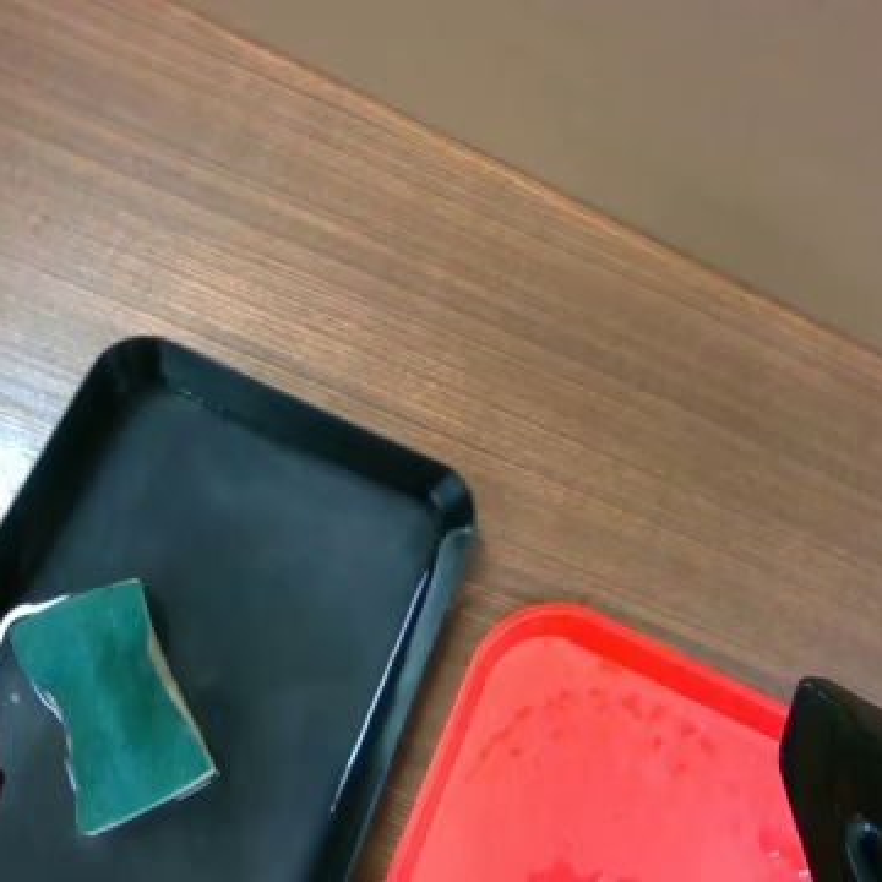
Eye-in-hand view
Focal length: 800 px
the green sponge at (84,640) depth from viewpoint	0.322m.
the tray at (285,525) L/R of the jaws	Left.
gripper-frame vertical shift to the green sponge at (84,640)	Down 0.142m.
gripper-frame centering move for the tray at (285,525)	Left 0.049m, down 0.131m.
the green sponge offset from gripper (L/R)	Left 0.123m.
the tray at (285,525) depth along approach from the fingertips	0.254m.
